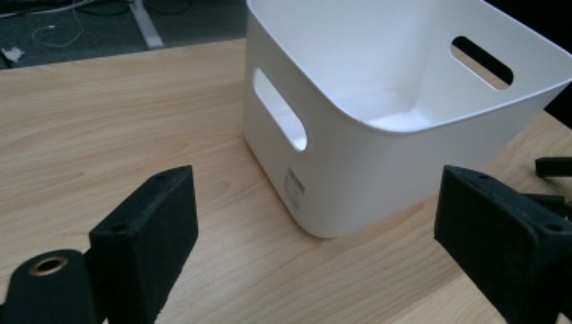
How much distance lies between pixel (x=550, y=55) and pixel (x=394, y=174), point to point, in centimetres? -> ~21 cm
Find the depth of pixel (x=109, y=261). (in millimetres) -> That's 64 mm.
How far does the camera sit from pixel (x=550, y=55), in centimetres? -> It's roughly 30 cm from the lens.
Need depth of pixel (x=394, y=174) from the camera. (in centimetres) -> Pixel (x=394, y=174) sits about 23 cm away.
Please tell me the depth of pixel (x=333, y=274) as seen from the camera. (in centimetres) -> The camera is 28 cm from pixel (x=333, y=274).
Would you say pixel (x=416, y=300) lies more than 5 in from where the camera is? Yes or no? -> Yes
